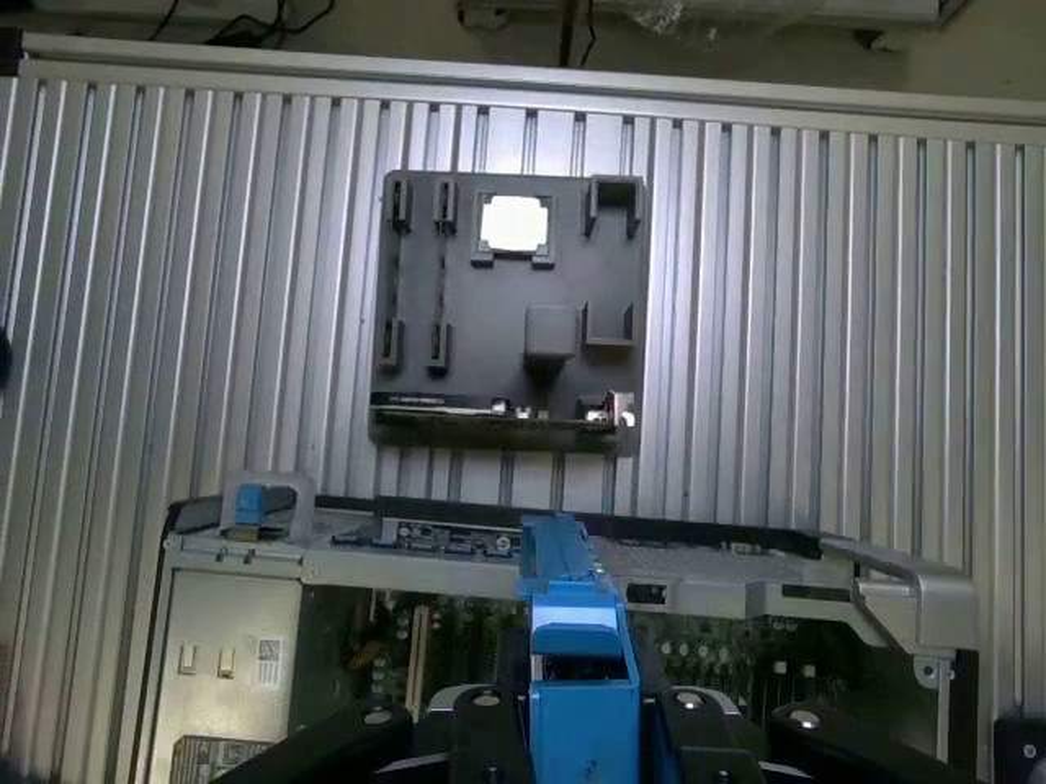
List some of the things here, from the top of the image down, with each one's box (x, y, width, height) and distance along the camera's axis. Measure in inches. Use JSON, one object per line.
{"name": "open computer server chassis", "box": [137, 492, 840, 290], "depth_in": 15.2}
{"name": "green circuit board", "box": [291, 586, 577, 141], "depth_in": 16.4}

